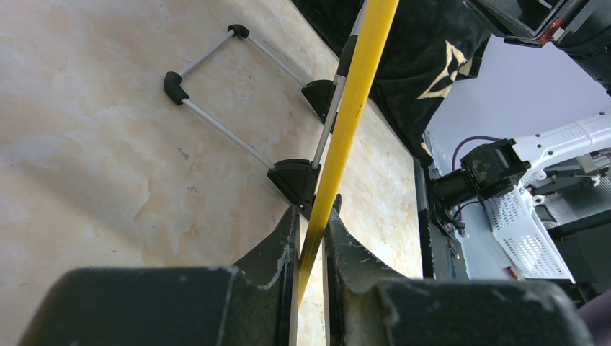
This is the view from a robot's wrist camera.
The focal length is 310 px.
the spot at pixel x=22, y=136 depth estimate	14 cm.
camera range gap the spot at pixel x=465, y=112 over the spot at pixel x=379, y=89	22 cm.
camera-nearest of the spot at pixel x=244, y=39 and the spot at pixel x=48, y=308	The spot at pixel x=48, y=308.
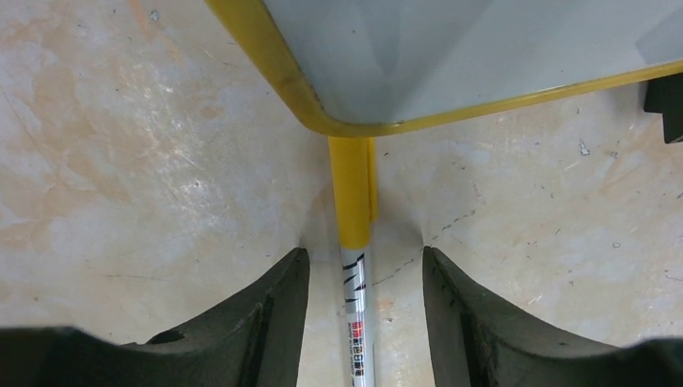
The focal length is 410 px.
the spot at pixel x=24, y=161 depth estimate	14 cm.
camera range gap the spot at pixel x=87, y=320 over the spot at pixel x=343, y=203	3 cm.
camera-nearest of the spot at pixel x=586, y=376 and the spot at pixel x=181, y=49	The spot at pixel x=586, y=376.
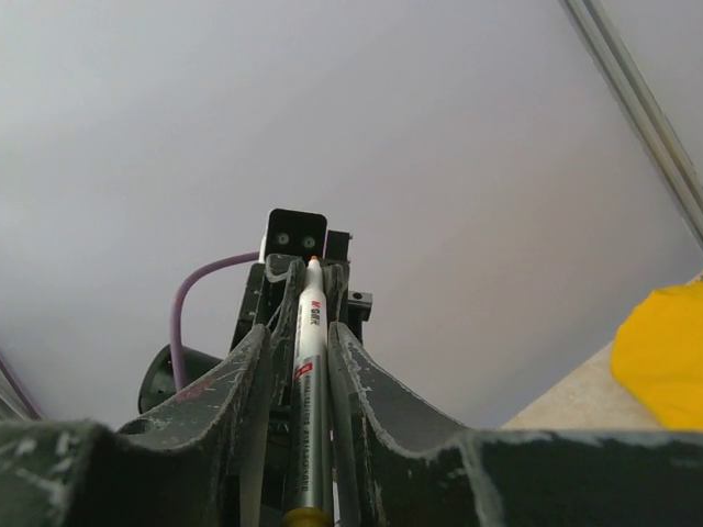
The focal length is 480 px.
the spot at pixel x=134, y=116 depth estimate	63 cm.
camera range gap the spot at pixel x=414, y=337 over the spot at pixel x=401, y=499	72 cm.
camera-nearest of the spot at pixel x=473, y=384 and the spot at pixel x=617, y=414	The spot at pixel x=617, y=414.
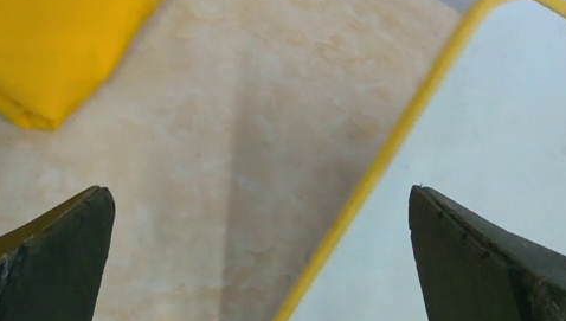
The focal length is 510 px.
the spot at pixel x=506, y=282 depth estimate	9 cm.
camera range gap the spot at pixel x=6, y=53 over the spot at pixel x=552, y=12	8 cm.
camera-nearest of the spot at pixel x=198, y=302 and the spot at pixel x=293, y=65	The spot at pixel x=198, y=302.
